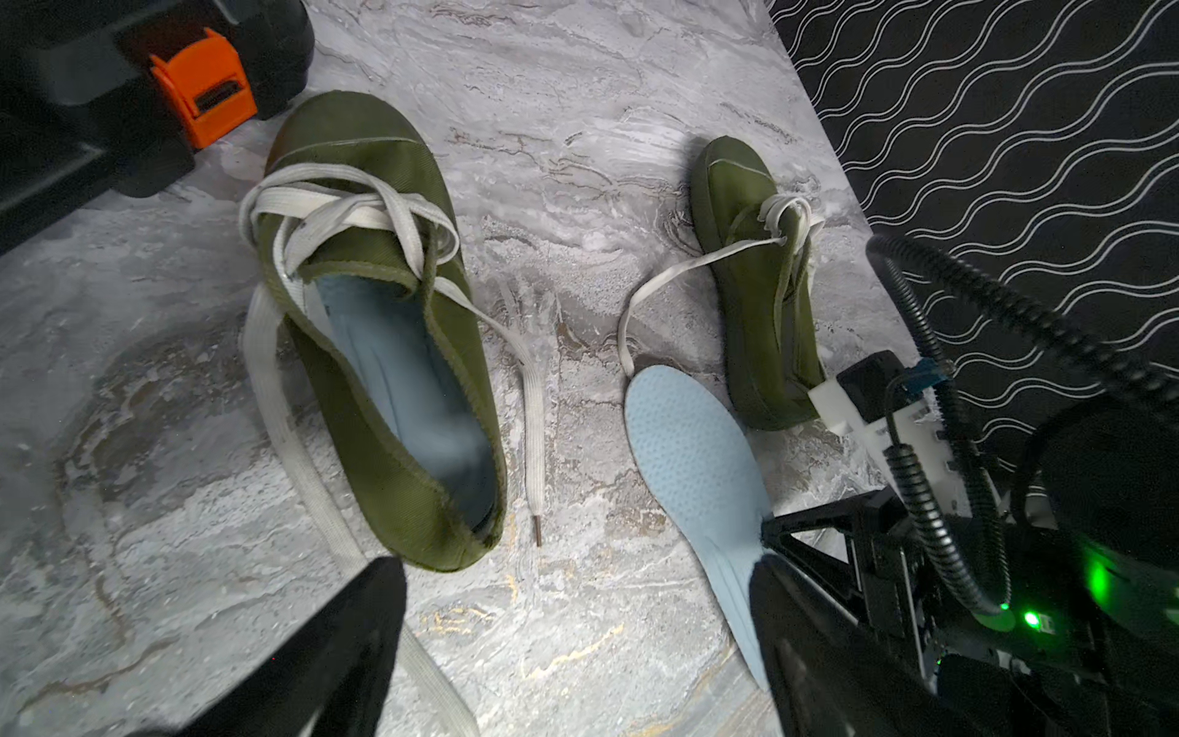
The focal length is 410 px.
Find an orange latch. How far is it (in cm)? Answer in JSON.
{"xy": [202, 78], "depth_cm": 19.7}
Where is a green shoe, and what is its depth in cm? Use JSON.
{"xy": [350, 231], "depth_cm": 18.1}
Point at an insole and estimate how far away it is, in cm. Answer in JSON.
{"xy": [694, 456], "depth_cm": 32.4}
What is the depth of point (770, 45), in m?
0.557
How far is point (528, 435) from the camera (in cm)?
27.3
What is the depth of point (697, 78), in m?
0.461
